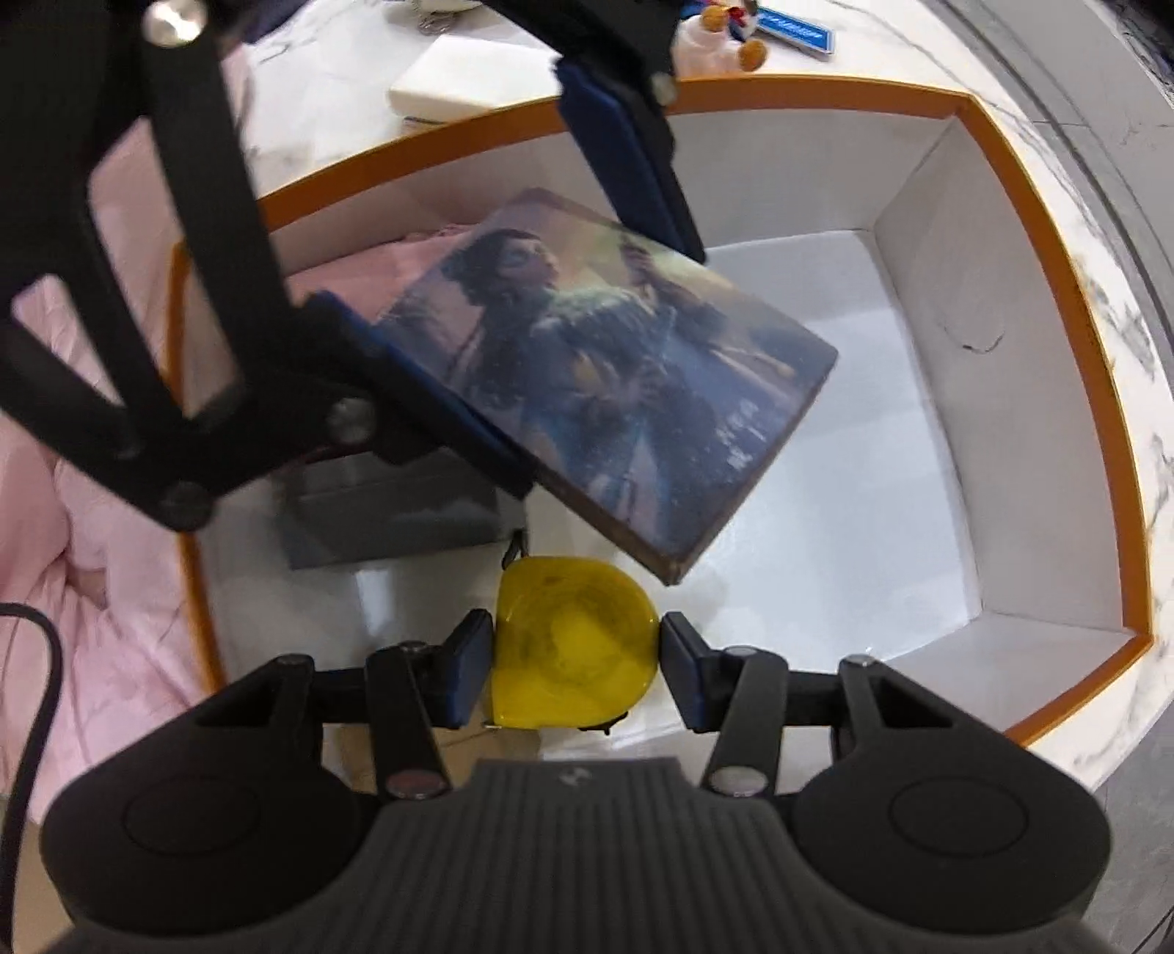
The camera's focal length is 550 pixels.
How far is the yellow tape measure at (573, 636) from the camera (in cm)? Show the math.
Physical size ≈ 4.2 cm
Edges: (570, 728), (577, 557)
Size in pixels = √((577 − 570)² + (728 − 557)²) = 171 px
Distance from the camera = focal length × physical size / size in pixels = 550 × 4.2 / 171 = 13.5 cm
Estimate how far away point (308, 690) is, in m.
0.078
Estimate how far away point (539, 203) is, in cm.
13.5
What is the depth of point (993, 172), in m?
0.150
